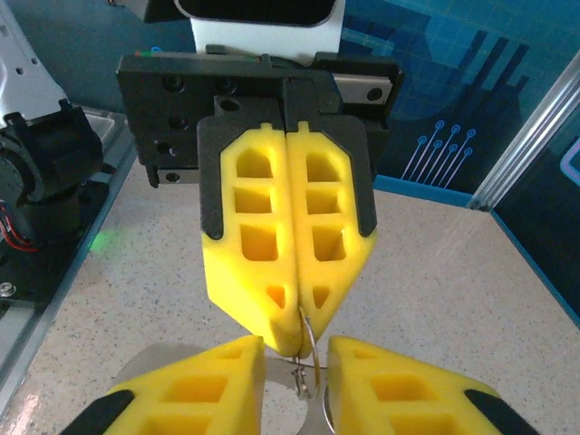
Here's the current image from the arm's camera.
Does the camera see the surface at 251,192 from a shorter distance than the surface at 78,402? Answer: yep
Given 100 cm, is the surface at 459,234 nearer the camera than that? Answer: yep
Say which is more distant from the camera: the surface at 189,304 or the surface at 447,133. Answer: Farther: the surface at 447,133
How far is the surface at 417,121 from where the picture was taken? In cm, please. Answer: That's 70.1 cm.
